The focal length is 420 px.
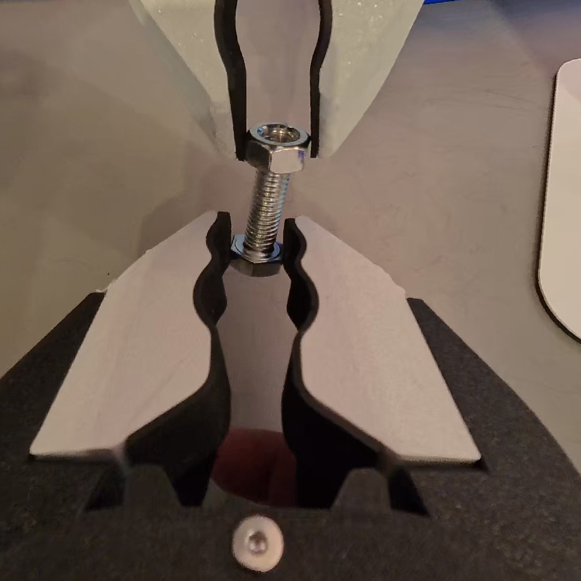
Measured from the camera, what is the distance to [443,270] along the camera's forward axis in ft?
0.680

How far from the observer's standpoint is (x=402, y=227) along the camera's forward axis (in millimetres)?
218

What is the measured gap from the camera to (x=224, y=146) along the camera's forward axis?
0.105 metres

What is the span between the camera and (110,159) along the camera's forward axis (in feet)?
0.730

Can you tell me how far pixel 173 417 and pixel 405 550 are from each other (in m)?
0.037

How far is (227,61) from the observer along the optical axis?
87 mm

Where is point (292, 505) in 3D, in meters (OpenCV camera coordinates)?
(-0.001, 0.074, 0.154)

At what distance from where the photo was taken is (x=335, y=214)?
21.8 cm

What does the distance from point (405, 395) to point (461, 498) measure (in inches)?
0.67

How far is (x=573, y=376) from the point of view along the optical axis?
0.188 metres

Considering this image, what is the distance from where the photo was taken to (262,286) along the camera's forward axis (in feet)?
0.637

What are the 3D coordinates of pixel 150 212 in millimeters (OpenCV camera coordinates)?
(-74, -42, 208)

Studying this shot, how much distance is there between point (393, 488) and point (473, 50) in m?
0.327

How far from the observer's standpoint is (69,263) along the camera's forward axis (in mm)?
191

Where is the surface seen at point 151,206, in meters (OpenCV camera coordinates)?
(-0.074, -0.046, 0.210)
